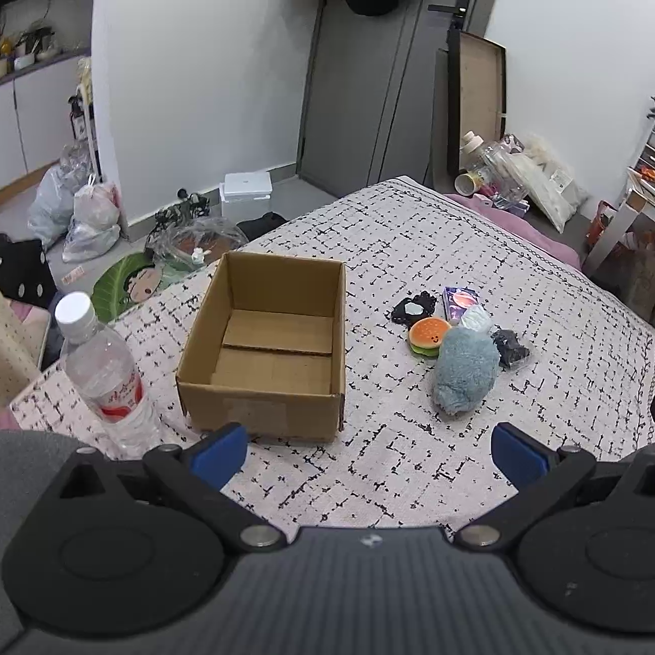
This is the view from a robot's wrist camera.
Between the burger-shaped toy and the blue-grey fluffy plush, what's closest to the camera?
I'd say the blue-grey fluffy plush.

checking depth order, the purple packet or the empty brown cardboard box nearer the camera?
The nearer one is the empty brown cardboard box.

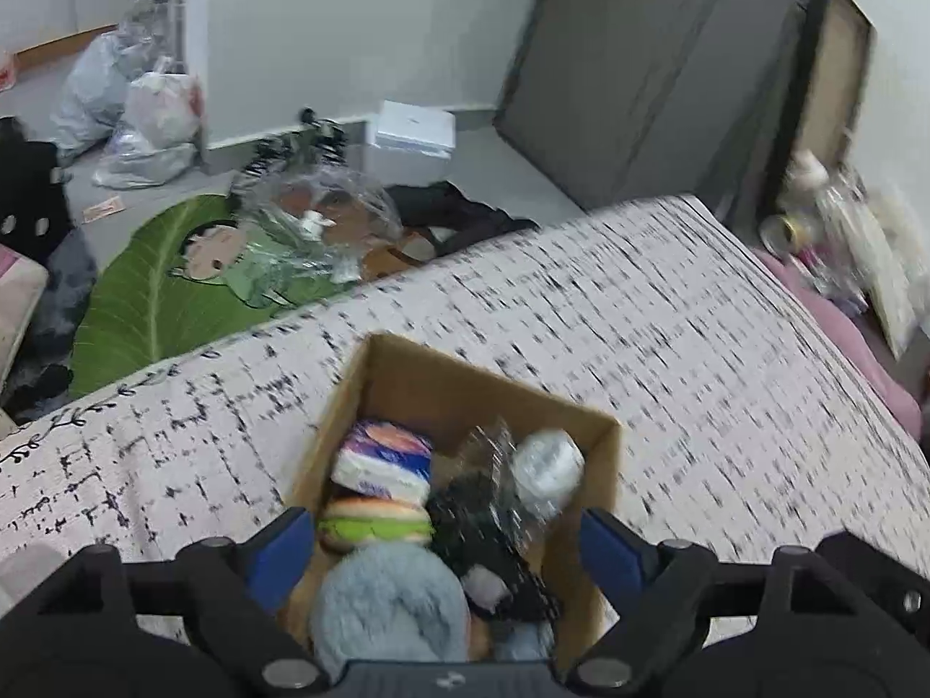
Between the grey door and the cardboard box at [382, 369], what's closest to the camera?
I'd say the cardboard box.

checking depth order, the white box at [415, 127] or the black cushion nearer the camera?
The nearer one is the black cushion.

